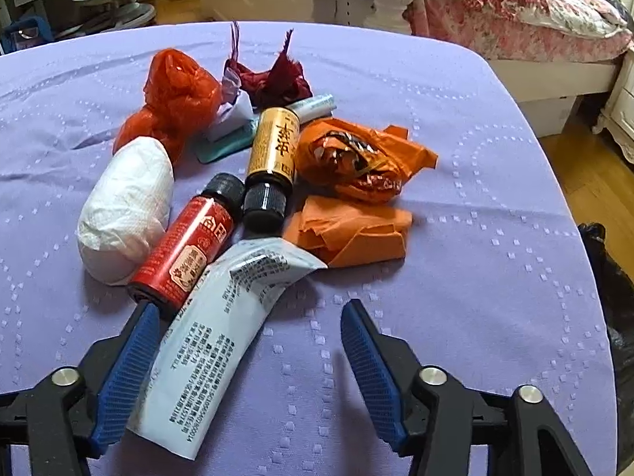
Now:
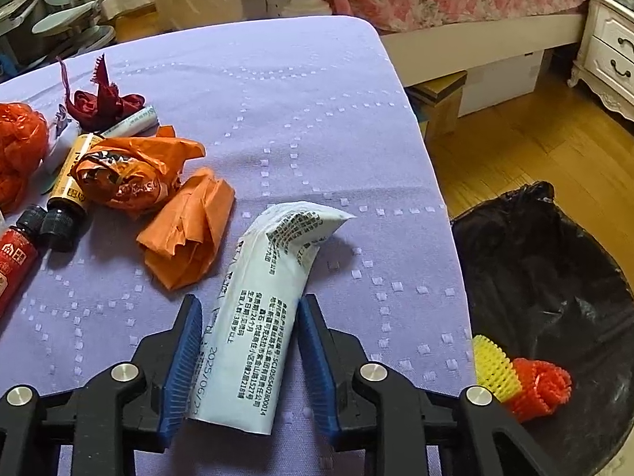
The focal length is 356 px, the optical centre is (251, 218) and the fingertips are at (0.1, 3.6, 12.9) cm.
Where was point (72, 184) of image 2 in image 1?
[282, 160]
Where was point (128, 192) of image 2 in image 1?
[378, 185]
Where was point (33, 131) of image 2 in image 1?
[212, 89]
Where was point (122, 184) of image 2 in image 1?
[371, 174]
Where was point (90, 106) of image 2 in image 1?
[256, 80]
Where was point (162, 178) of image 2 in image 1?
[404, 179]
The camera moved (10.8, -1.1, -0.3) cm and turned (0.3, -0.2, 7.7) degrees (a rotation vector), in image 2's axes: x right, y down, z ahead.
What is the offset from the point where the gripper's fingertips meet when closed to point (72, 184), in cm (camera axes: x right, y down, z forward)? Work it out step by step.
Same point in image 1: (282, 160)
Lens distortion: too large to triangulate
Estimated depth ≈ 17.3 cm
Right of the camera ≈ -9.6 cm
Down from the camera ≈ -1.8 cm
Offset = (right, down, depth) - fingertips = (-9.6, -1.8, 17.3) - (0.1, 3.6, 12.9) = (-9.7, -5.4, 4.4) cm
Between the fingers? no
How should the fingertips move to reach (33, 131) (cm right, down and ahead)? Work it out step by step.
Same point in image 1: (212, 89)
Lens distortion: too large to triangulate
Estimated depth ≈ 19.0 cm
Right of the camera ≈ -13.9 cm
Down from the camera ≈ -5.5 cm
Offset = (right, down, depth) - fingertips = (-13.9, -5.5, 19.0) - (0.1, 3.6, 12.9) = (-14.0, -9.1, 6.1) cm
Between the fingers? no
